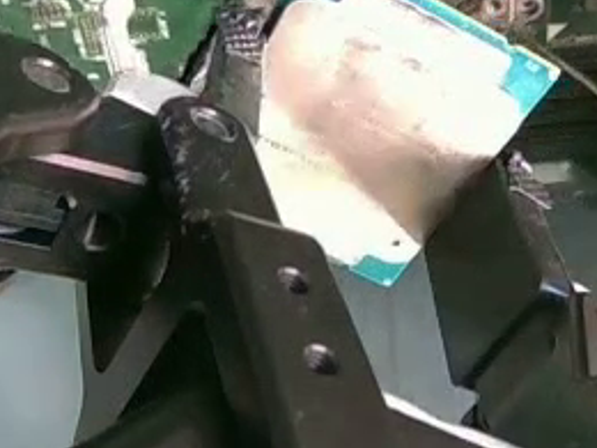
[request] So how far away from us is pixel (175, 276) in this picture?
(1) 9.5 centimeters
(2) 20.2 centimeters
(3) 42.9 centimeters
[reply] 1
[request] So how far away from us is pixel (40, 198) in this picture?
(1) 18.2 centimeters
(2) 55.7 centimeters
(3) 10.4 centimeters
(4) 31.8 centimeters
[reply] 3
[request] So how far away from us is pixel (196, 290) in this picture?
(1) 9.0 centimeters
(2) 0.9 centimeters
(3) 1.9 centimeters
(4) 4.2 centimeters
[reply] 1
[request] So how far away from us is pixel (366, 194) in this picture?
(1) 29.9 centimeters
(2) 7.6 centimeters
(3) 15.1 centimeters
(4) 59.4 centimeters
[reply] 3
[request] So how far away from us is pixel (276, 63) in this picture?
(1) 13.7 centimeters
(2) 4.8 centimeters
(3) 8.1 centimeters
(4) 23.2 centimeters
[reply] 1
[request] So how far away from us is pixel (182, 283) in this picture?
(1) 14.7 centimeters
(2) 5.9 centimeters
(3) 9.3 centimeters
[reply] 3
